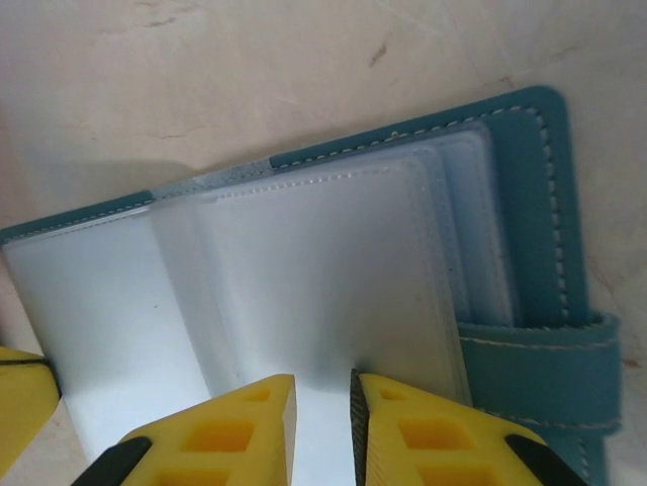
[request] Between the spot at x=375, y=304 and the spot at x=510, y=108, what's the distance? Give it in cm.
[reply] 4.5 centimetres or so.
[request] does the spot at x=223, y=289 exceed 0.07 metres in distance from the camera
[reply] Yep
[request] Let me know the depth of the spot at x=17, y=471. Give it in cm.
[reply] Somewhere near 24.2 centimetres.
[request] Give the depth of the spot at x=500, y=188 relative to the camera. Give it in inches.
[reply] Maybe 2.8 inches.
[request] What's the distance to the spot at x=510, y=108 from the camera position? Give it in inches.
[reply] It's about 2.7 inches away.
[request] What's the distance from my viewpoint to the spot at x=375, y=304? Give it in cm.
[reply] 8.5 centimetres or so.
